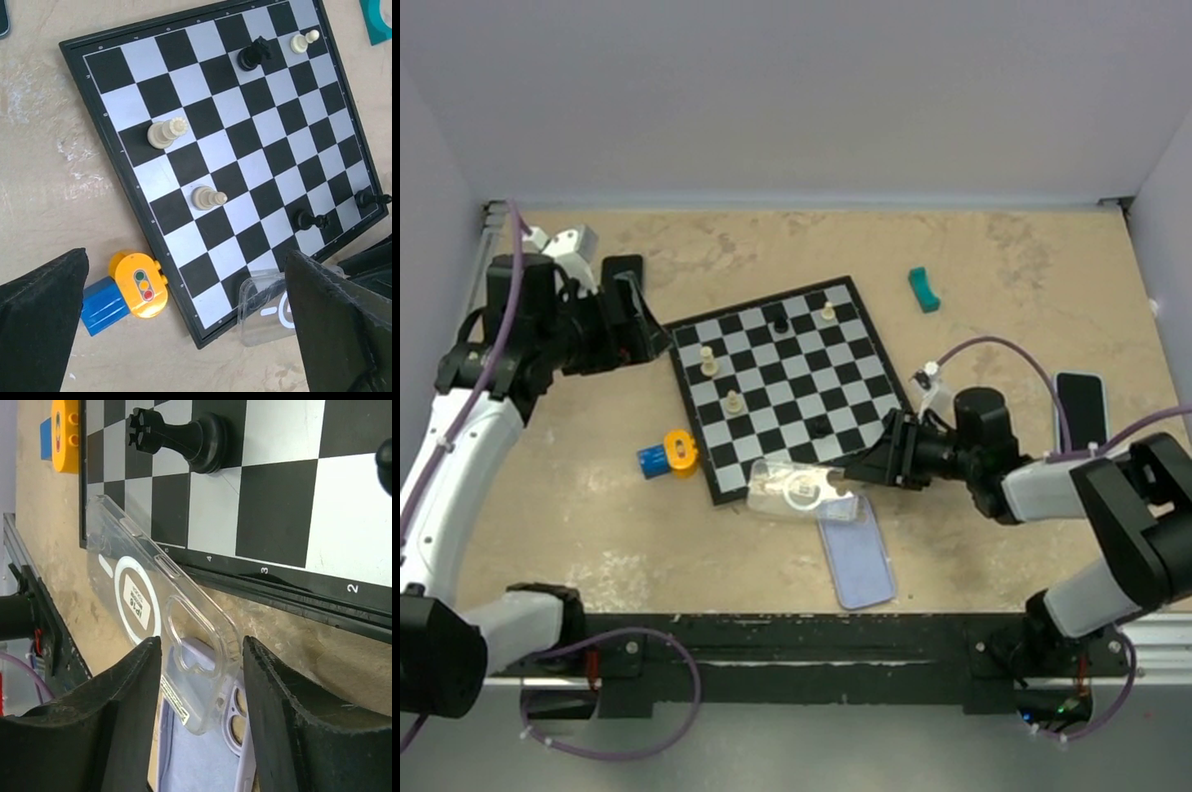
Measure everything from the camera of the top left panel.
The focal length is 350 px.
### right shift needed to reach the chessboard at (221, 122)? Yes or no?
yes

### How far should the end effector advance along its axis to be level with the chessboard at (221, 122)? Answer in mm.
220 millimeters

